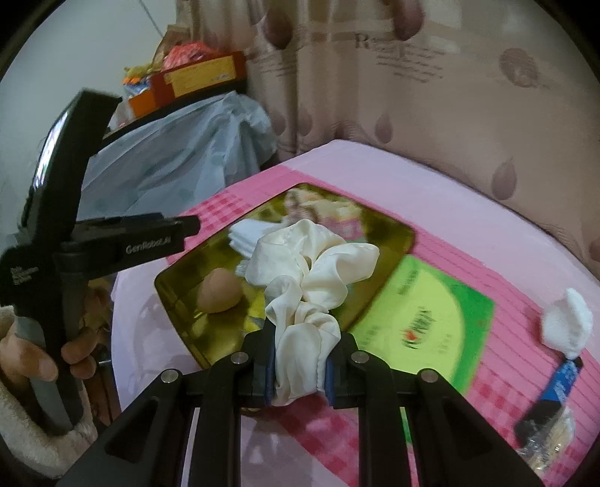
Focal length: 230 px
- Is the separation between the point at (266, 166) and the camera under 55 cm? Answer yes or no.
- no
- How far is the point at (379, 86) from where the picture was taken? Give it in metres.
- 0.39 m
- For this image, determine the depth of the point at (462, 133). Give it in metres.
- 0.31 m
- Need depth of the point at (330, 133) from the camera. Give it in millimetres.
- 575 mm
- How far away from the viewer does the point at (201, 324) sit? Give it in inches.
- 9 in
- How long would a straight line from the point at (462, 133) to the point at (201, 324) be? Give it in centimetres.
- 52 cm
